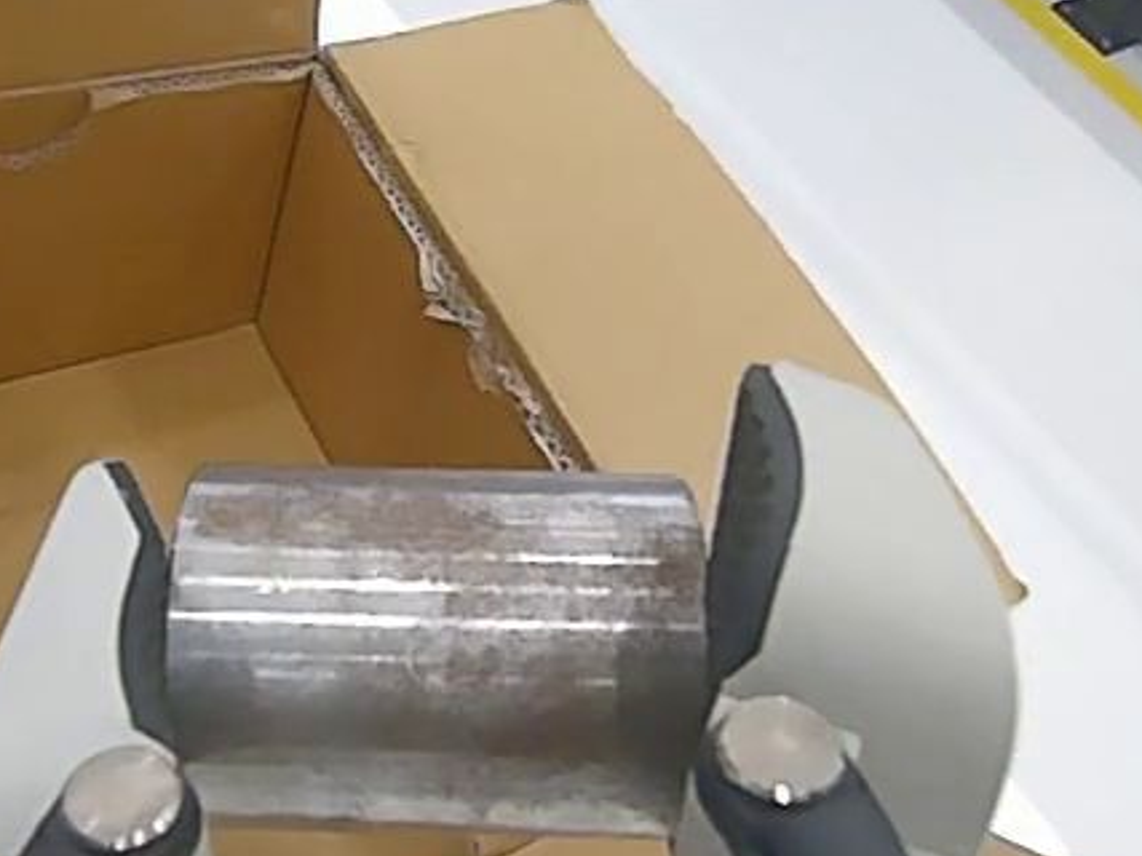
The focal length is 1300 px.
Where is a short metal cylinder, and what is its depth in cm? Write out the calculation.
Pixel: (378, 646)
Opposite edges: (433, 824), (444, 471)
Size in pixels = sqrt((444 - 433)^2 + (824 - 471)^2) = 353 px
True size ≈ 3.1 cm
Depth = focal length * true size / size in pixels = 1300 * 3.1 / 353 = 11.4 cm
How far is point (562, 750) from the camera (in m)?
0.107
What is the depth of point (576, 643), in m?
0.109
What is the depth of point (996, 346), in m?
1.714
